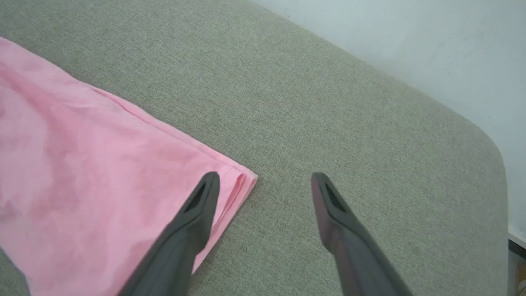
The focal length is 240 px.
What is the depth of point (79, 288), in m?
0.170
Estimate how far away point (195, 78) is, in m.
0.281
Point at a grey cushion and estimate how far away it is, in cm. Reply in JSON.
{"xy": [151, 34], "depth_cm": 29.8}
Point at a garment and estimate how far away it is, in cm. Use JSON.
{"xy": [79, 172], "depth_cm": 20.2}
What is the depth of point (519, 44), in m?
0.341
